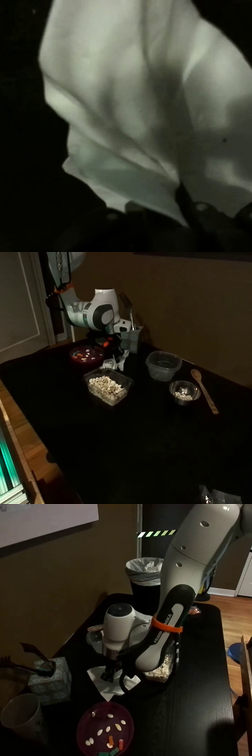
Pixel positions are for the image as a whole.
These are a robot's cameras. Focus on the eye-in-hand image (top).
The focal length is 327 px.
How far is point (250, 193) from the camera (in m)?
0.17
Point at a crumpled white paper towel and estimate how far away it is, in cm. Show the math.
Pixel: (119, 89)
Opposite edges: (76, 178), (222, 33)
Span in the image = √((222 − 76)² + (178 − 33)²) = 206 px
Actual span ≈ 9.8 cm
Depth = focal length × actual span / span in the image = 327 × 9.8 / 206 = 15.6 cm
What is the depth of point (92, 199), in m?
0.20
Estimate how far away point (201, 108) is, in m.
0.16
